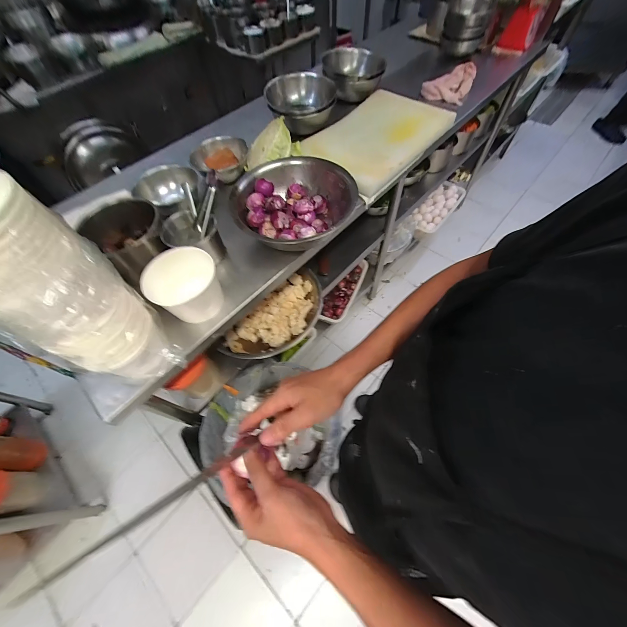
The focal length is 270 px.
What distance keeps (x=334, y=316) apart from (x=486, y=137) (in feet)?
4.178

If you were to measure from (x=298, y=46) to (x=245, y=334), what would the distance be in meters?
1.691

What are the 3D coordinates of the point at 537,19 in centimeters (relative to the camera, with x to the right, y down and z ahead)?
(93.3, -122.3, 113.5)

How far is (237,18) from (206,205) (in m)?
1.168

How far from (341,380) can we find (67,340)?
369 millimetres

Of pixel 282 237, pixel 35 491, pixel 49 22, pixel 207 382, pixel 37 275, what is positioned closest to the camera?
pixel 37 275

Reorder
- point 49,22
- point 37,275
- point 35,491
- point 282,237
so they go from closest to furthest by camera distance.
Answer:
point 37,275, point 282,237, point 35,491, point 49,22

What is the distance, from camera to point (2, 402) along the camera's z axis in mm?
1103

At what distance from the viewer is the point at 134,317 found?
46.0 centimetres

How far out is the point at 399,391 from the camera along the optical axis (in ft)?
0.859

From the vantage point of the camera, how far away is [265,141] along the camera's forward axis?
75.2cm

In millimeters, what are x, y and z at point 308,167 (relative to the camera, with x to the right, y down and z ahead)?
(-13, -373, 698)

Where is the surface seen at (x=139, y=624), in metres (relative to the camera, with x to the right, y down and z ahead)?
(-0.606, 1.081, 0.947)

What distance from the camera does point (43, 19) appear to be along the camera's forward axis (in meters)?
1.108

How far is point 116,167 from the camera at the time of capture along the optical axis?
1.151 m

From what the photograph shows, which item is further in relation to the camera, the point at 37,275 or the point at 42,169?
the point at 42,169

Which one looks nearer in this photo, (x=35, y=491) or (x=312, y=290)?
(x=312, y=290)

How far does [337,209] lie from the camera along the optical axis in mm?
699

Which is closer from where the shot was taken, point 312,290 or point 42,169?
point 312,290

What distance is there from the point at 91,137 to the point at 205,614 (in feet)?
6.183

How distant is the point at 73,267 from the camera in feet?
1.092

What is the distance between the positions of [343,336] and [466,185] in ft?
3.849

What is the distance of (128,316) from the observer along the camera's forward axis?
0.441m
